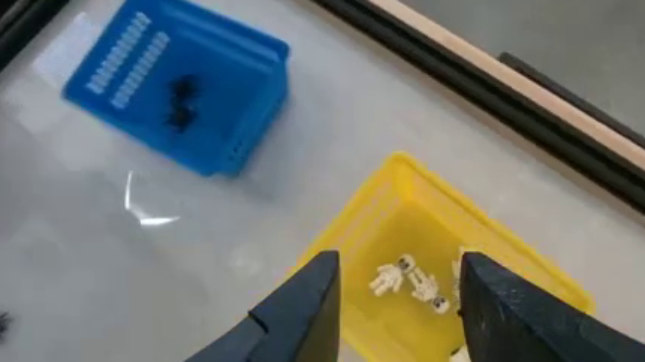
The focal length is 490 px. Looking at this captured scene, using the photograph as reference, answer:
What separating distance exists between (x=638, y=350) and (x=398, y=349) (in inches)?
11.03

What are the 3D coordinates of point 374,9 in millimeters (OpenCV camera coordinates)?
(44, -140, 401)

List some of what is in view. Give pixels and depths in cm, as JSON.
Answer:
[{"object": "blue basket", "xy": [177, 81], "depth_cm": 43.6}]

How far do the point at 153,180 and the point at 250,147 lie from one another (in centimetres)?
9.4

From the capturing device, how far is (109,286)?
0.396m

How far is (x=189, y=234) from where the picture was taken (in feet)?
1.296

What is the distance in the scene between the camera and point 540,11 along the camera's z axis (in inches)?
51.37

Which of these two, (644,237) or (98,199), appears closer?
(644,237)

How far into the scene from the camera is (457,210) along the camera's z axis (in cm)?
30.7

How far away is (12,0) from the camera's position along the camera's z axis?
19.98 inches

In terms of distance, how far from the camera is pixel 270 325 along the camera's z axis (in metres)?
0.072

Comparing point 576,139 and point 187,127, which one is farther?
point 187,127

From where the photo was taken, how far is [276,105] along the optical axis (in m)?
0.392

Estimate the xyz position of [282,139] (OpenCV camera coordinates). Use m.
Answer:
(-0.032, -0.033, 0.402)

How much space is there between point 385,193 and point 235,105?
0.524 ft

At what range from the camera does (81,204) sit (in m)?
0.427

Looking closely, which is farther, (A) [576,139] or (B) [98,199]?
(B) [98,199]

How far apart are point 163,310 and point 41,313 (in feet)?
0.348
